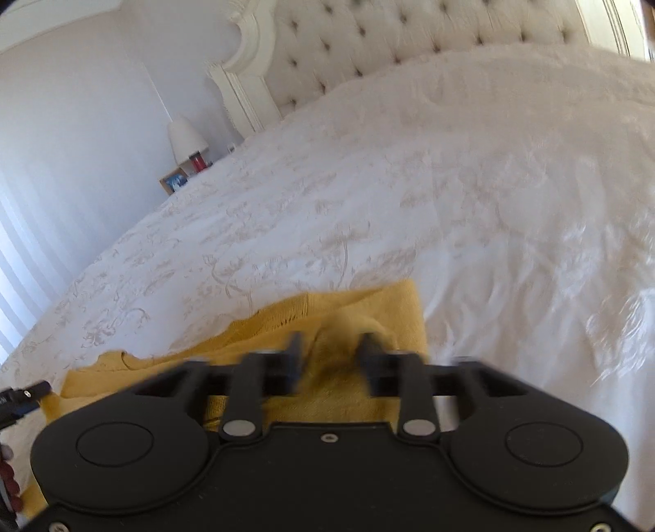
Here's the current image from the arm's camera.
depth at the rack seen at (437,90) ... Can't see any rack.
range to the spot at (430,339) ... 16.3 centimetres.
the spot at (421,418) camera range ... 5.9 centimetres.
